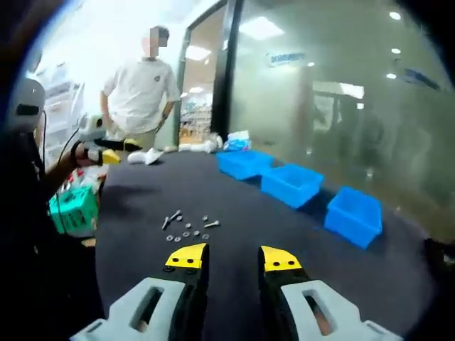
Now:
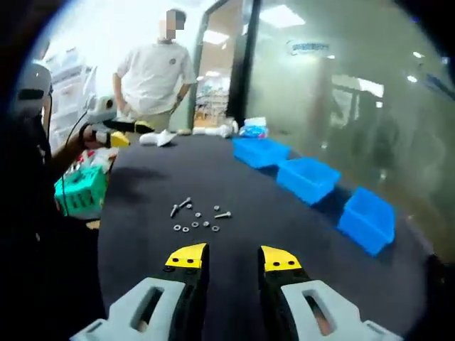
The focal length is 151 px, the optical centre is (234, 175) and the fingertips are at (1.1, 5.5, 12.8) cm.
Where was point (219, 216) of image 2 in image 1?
[208, 225]
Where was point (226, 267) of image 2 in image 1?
[225, 269]
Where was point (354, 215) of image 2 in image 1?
[340, 213]
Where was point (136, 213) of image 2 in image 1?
[130, 227]
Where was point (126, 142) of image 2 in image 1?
[116, 159]
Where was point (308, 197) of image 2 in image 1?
[292, 201]
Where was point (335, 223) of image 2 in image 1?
[323, 223]
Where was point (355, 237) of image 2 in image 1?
[343, 234]
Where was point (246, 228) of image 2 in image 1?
[235, 234]
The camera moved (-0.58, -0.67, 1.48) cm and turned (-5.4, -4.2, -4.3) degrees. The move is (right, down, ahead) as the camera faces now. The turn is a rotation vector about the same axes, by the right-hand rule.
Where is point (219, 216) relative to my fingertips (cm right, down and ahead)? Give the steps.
Match in image 1: (208, 225)
Lens distortion: small
Without the rotation = (208, 225) rotated by (5.4, 4.2, 4.3) degrees = (217, 208)
Disparity in y = 208 - 216 = -8 px, too small to triangulate
Estimated depth ≈ 22.5 cm
Right of the camera ≈ -2.4 cm
Down from the camera ≈ 6.4 cm
From the fingertips = (right, down, depth) - fingertips = (-2.4, 6.4, 22.5) - (1.1, 5.5, 12.8) = (-3.5, 0.9, 9.7) cm
Between the fingers? no
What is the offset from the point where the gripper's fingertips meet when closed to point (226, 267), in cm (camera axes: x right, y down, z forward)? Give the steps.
Match in image 1: (225, 269)
Lens distortion: too large to triangulate
Estimated depth ≈ 15.0 cm
Right of the camera ≈ -1.0 cm
Down from the camera ≈ 10.7 cm
From the fingertips = (right, down, depth) - fingertips = (-1.0, 10.7, 15.0) - (1.1, 5.5, 12.8) = (-2.1, 5.2, 2.2) cm
Between the fingers? no
